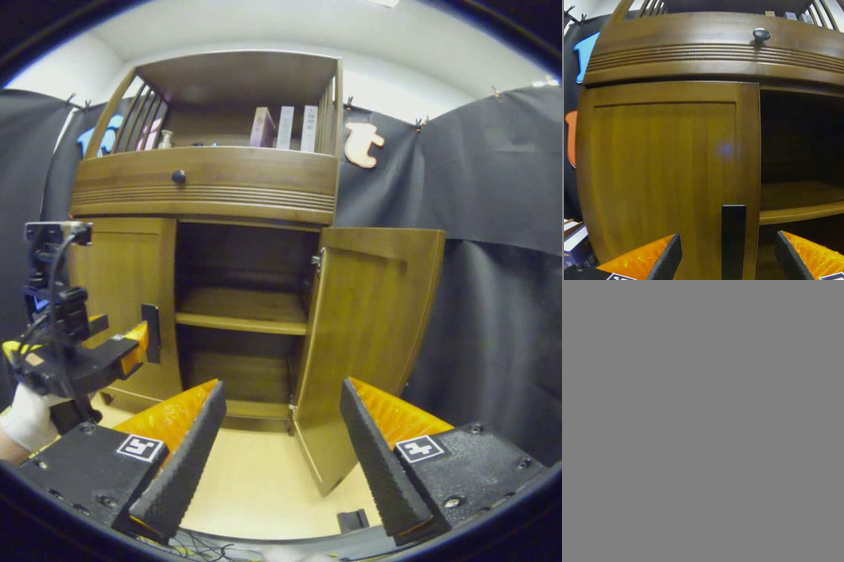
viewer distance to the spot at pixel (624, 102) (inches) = 9
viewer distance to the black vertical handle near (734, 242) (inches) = 9
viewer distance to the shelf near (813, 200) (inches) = 11
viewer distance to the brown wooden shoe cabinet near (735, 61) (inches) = 9
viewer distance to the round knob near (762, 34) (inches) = 9
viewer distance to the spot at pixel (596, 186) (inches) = 9
